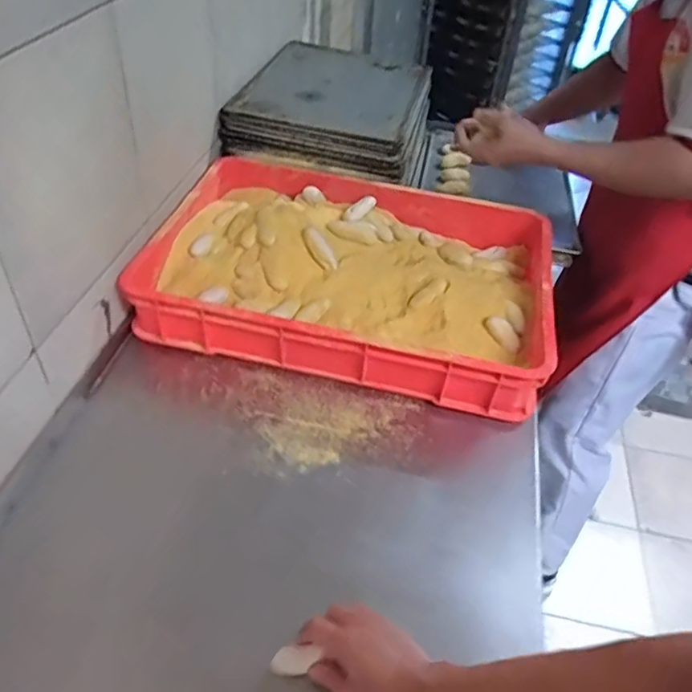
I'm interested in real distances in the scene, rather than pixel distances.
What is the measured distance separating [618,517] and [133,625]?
4.879 feet

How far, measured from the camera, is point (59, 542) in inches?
24.42

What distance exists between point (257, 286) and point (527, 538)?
51.6 cm

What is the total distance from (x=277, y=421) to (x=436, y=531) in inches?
9.82

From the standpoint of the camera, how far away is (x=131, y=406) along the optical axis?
807 millimetres

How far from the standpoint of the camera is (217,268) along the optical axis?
3.030 feet

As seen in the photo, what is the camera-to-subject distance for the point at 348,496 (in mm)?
732

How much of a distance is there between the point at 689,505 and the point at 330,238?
1414 mm

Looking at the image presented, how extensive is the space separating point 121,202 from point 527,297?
0.617m

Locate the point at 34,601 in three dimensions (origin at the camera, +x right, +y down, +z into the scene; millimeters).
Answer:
(-310, 254, 593)

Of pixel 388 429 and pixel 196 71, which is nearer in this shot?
pixel 388 429

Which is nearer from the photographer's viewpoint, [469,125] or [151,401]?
[151,401]

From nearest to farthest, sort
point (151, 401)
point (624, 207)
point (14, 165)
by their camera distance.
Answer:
point (14, 165) → point (151, 401) → point (624, 207)

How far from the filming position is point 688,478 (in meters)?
1.783

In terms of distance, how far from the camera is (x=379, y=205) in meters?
1.090

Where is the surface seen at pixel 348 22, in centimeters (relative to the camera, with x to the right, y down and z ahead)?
(1.0, -110.5, 203.9)

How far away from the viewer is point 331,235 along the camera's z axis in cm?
98.9

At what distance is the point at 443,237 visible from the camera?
109.8 centimetres

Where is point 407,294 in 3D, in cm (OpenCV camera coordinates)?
(9.5, -8.0, 92.1)

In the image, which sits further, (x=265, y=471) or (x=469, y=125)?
(x=469, y=125)

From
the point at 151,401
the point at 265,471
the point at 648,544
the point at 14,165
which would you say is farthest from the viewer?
the point at 648,544

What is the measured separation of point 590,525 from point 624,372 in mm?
753

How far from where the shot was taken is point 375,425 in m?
0.809
